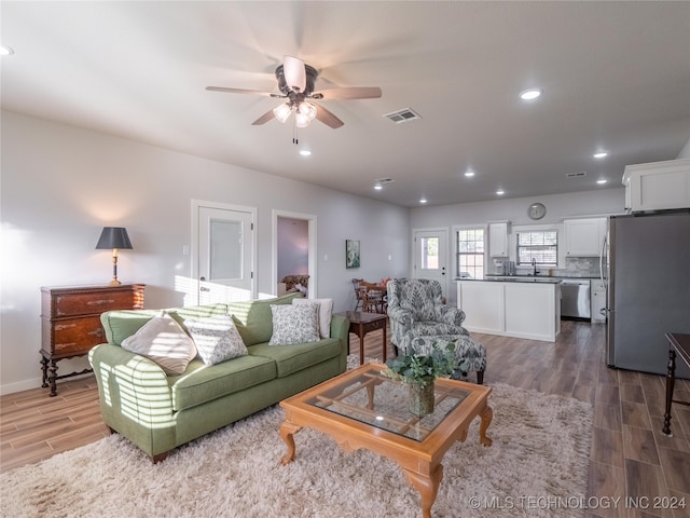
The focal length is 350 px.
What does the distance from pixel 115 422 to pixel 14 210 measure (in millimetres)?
2391

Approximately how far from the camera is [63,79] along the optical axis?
106 inches

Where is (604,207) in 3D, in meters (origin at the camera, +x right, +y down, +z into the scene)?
(5.26, -1.04, 7.10)

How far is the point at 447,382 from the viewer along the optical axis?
2.44 metres

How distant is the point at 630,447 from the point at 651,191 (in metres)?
2.91

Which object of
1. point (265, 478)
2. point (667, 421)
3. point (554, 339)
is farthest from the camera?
point (554, 339)

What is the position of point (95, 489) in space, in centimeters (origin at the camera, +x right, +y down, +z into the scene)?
(-138, 127, 193)

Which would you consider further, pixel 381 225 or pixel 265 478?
pixel 381 225

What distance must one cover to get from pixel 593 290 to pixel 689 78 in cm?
520

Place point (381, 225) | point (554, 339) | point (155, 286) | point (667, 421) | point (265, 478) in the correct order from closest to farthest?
point (265, 478) < point (667, 421) < point (155, 286) < point (554, 339) < point (381, 225)

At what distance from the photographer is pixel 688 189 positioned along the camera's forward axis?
12.1 feet

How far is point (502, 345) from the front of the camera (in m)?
4.93

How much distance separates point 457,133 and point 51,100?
389cm

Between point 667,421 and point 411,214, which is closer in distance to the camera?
point 667,421

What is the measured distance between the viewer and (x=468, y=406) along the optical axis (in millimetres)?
2062

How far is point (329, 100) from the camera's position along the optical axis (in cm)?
312

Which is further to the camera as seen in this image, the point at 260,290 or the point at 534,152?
the point at 260,290

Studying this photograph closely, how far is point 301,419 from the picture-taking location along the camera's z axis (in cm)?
203

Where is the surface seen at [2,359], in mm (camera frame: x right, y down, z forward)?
(-3247, 956, 3322)

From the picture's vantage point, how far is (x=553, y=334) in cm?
518

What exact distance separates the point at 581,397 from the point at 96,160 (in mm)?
5429

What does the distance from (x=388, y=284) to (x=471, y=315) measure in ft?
7.94

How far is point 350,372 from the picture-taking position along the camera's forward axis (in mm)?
2600
